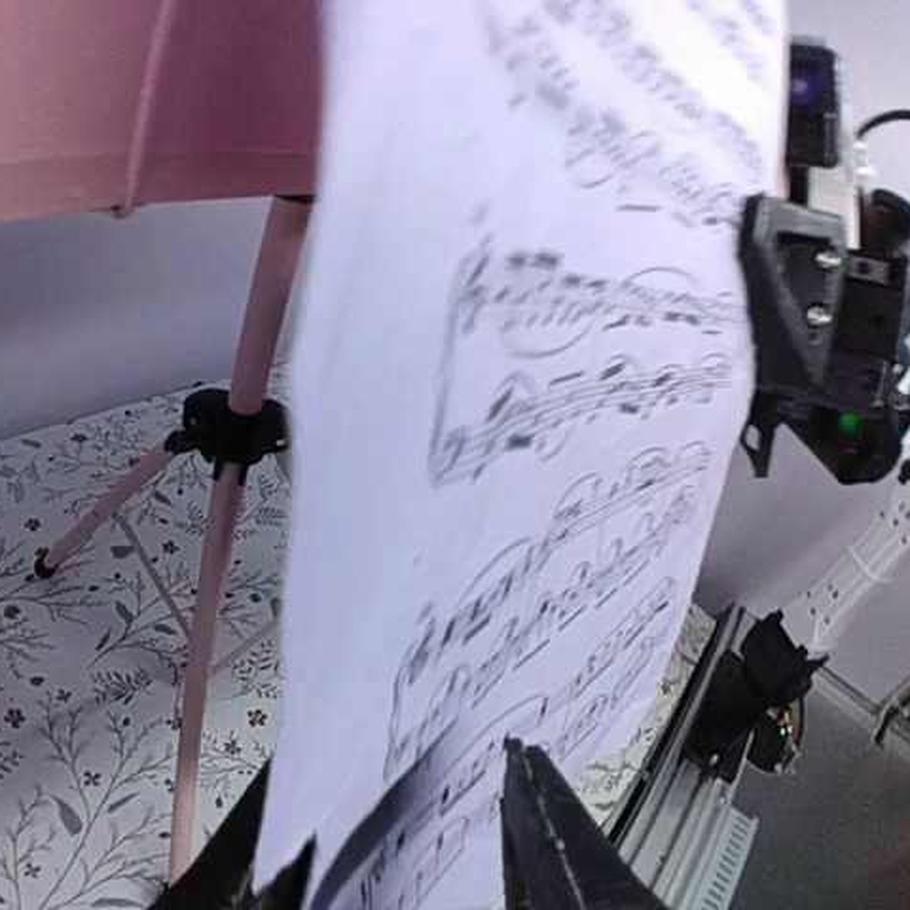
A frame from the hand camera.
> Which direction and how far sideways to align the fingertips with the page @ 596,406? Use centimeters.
right: 3.4cm
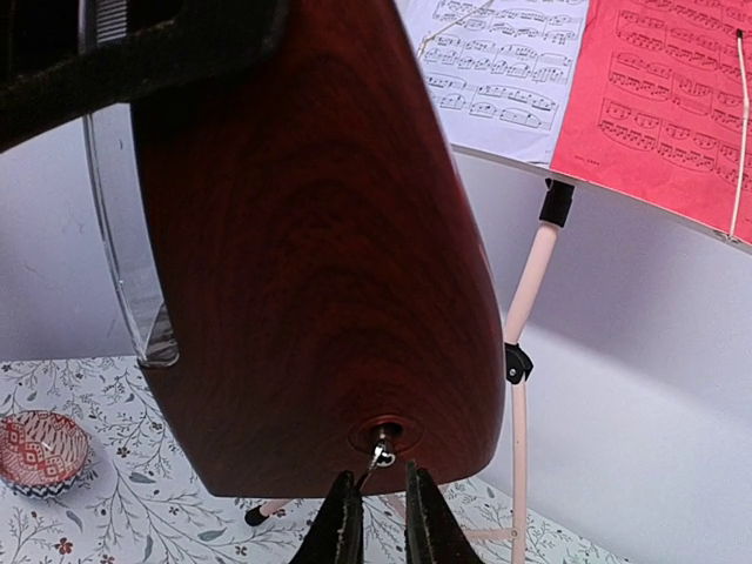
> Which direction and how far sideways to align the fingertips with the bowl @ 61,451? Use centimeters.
left: 34.1cm
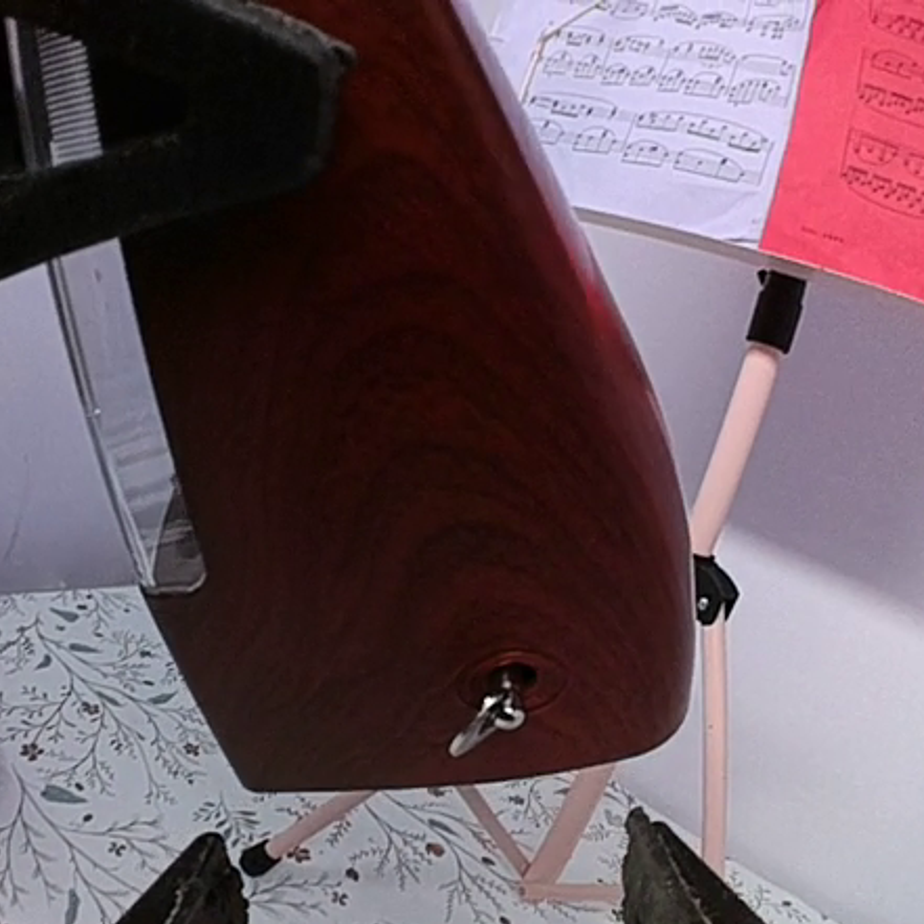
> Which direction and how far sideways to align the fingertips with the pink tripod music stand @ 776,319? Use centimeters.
right: 17.8cm
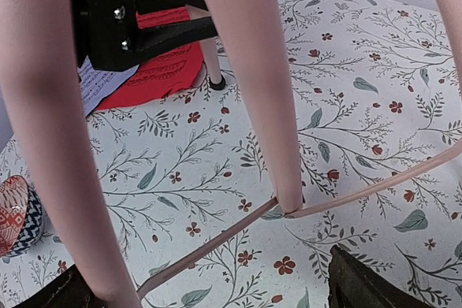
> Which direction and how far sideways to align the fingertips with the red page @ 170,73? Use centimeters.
left: 5.8cm
